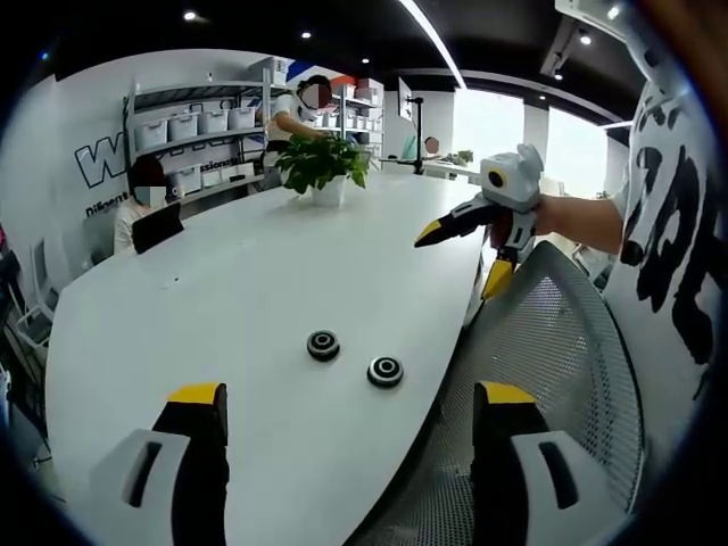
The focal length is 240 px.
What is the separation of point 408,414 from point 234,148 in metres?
3.264

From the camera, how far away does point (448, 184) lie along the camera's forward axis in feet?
4.856

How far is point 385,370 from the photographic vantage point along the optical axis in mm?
273

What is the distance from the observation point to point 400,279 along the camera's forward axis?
0.480 meters

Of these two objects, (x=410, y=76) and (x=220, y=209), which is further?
(x=410, y=76)

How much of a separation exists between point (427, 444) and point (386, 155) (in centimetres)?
539.6

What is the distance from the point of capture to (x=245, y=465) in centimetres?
17.2

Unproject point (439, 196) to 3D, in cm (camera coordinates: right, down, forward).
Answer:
(41.5, -41.7, 115.2)

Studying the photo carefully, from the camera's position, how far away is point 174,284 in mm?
453

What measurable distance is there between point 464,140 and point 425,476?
5567 mm

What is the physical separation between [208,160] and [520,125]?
5594 millimetres

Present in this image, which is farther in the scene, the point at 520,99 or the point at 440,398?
the point at 520,99

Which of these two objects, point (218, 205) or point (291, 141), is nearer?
point (291, 141)

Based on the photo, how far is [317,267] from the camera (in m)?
0.518

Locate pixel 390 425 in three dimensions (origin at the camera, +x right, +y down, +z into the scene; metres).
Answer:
(0.034, 0.164, 0.226)

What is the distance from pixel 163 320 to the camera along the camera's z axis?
34.9 centimetres

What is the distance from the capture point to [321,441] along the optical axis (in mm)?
209
